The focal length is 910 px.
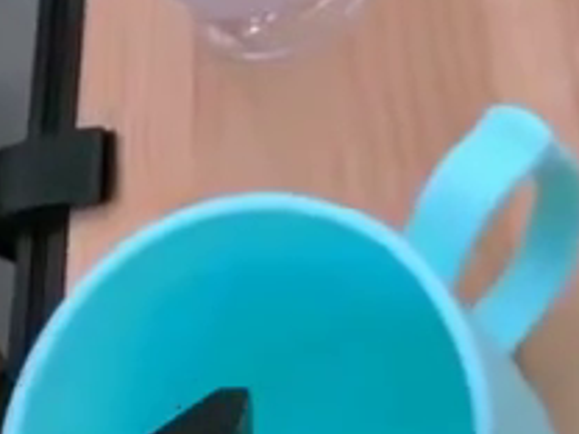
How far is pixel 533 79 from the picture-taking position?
0.753 ft

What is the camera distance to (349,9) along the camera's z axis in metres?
0.262

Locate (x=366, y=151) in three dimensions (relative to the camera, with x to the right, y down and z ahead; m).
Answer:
(0.021, -0.017, 0.244)

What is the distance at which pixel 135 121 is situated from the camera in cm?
28.4

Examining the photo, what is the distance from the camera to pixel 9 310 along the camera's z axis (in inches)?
11.36

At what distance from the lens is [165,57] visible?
287 millimetres

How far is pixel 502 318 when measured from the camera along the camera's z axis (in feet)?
0.616

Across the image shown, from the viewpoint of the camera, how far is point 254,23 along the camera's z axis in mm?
267

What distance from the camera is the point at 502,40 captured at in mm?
237

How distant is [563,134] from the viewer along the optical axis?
221 mm
